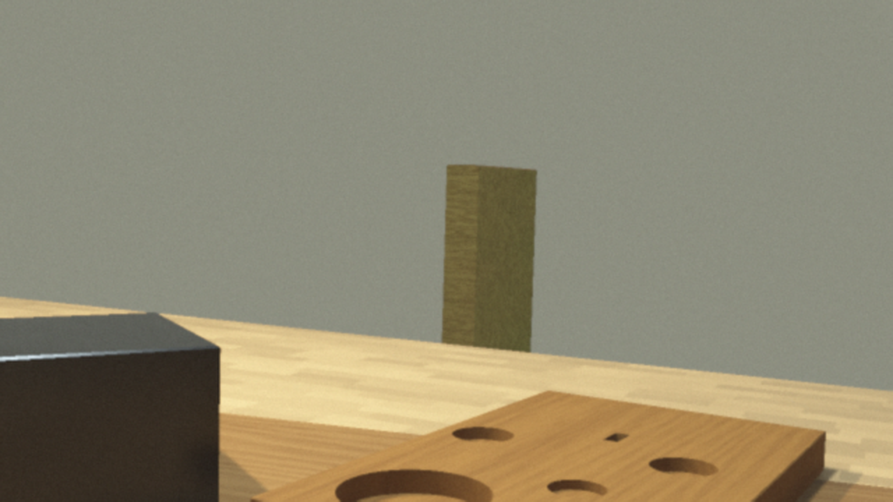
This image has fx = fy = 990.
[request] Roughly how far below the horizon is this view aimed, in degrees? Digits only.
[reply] 4
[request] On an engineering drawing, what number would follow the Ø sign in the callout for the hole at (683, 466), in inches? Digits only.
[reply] 1.0
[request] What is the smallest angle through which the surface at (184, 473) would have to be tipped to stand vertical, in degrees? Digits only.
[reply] 0
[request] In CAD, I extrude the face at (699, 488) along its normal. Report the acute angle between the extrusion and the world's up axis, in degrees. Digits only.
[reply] 0
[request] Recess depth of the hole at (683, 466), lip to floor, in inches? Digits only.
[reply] 0.2
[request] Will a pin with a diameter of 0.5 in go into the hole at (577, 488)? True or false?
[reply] True
